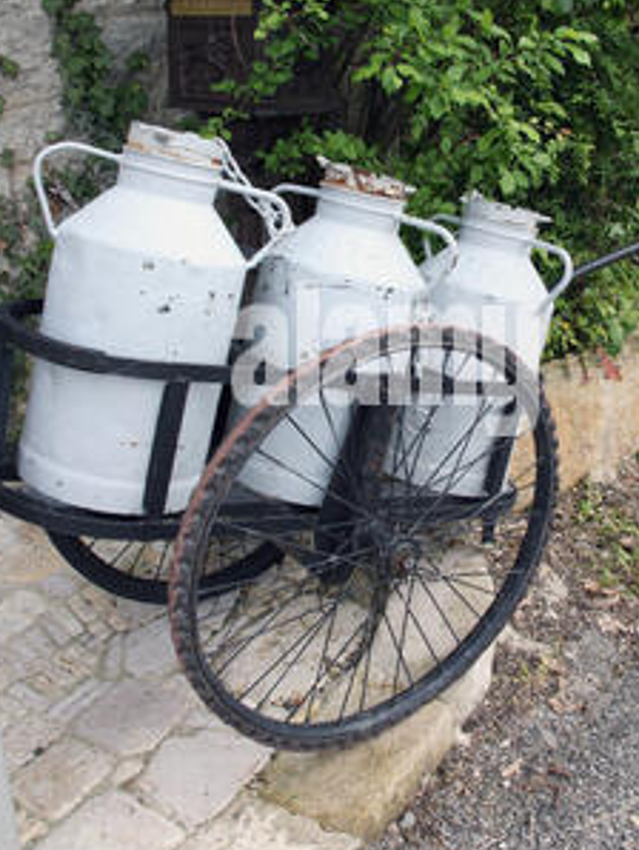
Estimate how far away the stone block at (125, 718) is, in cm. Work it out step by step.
Endpoints: (93, 746), (177, 682)
Actual span: about 22.8 cm
Span in pixels = sqrt((177 - 93)^2 + (746 - 682)^2) = 106 px
Focal length: about 1010 px
Depth = focal length * actual span / span in pixels = 1010 * 22.8 / 106 = 217.2 cm
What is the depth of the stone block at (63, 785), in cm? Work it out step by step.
Endpoints: (21, 813), (94, 749)
Actual span: about 19.4 cm
Span in pixels = sqrt((94 - 21)^2 + (813 - 749)^2) = 97 px
Depth = focal length * actual span / span in pixels = 1010 * 19.4 / 97 = 202.0 cm
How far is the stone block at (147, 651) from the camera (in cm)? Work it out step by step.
Endpoints: (159, 616), (159, 677)
Actual span: about 14.4 cm
Span in pixels = 677 - 616 = 61 px
Depth = focal length * actual span / span in pixels = 1010 * 14.4 / 61 = 238.4 cm
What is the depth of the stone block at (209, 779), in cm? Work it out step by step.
Endpoints: (229, 729), (156, 809)
Actual span: about 22.1 cm
Span in pixels = sqrt((229 - 156)^2 + (809 - 729)^2) = 108 px
Depth = focal length * actual span / span in pixels = 1010 * 22.1 / 108 = 206.7 cm
